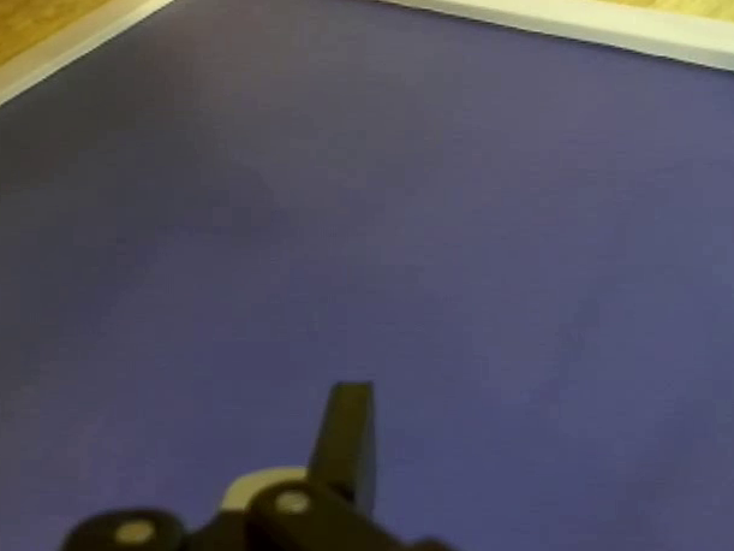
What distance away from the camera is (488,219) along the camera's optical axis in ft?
1.999

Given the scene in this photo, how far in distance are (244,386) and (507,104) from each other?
0.322m

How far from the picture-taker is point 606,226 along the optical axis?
1.844 feet

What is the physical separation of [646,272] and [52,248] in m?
0.519

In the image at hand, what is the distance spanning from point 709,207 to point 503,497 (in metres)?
0.239

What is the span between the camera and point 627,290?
1.679 feet

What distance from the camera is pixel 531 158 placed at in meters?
0.650

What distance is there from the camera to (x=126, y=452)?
1.838 feet

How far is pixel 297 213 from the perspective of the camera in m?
0.704

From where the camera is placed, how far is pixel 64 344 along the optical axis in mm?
675

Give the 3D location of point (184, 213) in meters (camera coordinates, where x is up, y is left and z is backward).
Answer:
(0.052, 0.152, -0.765)

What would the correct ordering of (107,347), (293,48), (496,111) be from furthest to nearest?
1. (293,48)
2. (496,111)
3. (107,347)

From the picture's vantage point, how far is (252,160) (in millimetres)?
795

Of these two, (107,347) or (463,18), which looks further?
(463,18)

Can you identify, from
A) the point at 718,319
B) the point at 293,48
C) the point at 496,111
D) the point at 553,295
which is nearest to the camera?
the point at 718,319

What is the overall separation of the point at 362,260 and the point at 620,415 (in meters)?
0.241

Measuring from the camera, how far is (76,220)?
820 millimetres

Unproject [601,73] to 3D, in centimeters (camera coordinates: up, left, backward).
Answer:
(16.2, -18.9, -70.3)

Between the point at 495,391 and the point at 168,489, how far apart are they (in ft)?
0.656

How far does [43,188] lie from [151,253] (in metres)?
0.225

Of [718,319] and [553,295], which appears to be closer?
[718,319]

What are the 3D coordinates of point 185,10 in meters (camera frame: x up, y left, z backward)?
(0.333, 0.225, -1.156)

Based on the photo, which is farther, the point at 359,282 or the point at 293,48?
the point at 293,48
